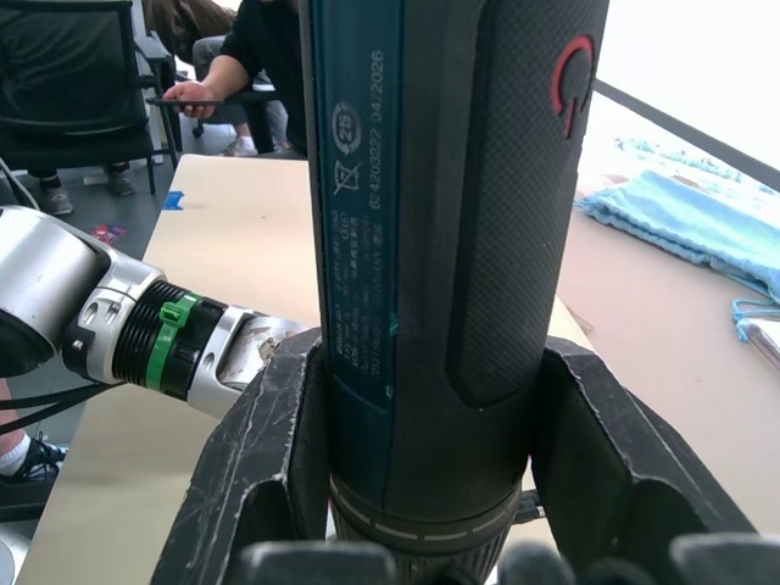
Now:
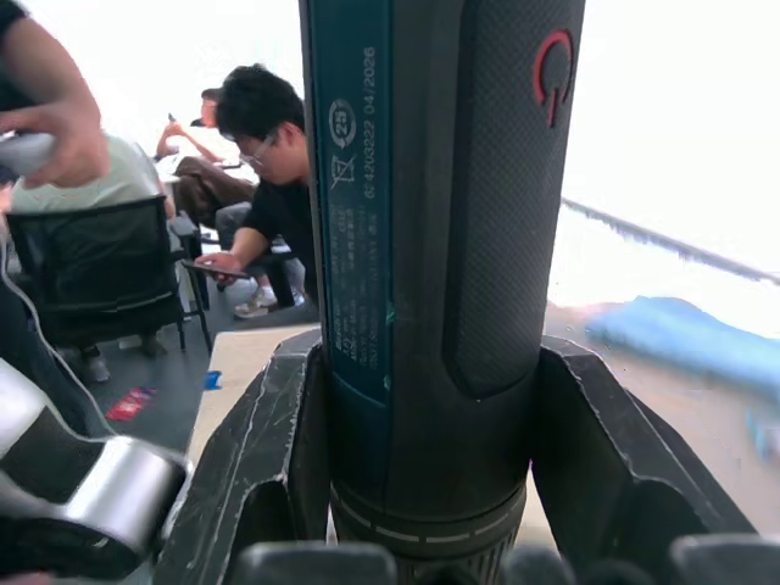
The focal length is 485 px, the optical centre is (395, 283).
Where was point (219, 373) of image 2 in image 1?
[182, 194]
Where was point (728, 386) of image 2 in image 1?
[721, 275]
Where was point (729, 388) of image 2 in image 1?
[722, 276]
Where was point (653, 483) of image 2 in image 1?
on the gripper
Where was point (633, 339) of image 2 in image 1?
[634, 216]
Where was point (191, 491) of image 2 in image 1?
on the gripper
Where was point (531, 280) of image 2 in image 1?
on the gripper
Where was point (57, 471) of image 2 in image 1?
out of view
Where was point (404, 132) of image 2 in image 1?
on the gripper
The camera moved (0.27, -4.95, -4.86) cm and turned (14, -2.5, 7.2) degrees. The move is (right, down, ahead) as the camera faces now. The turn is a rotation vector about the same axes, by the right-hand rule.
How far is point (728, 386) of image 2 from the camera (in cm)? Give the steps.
Same point in image 1: (721, 275)
Lens distortion: small
Corrected for the turn = (721, 275) rotated by (-14, 2.5, -7.2) degrees = (762, 352)
Disparity in x = 762 - 728 = 34 px
Pixels from centre = 762 - 395 = 367 px
Depth = (focal length × move right - pixels from centre × move ahead) / disparity = (485 × 0.27 - 367 × (-4.86)) / 34 = (130.95 - (-1783.62)) / 34 = 1914.57 / 34 = 56.3 cm
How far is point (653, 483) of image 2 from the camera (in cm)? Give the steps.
Same point in image 1: it moves with the camera, so can't triangulate
Depth by eye ≈ 5.6 cm
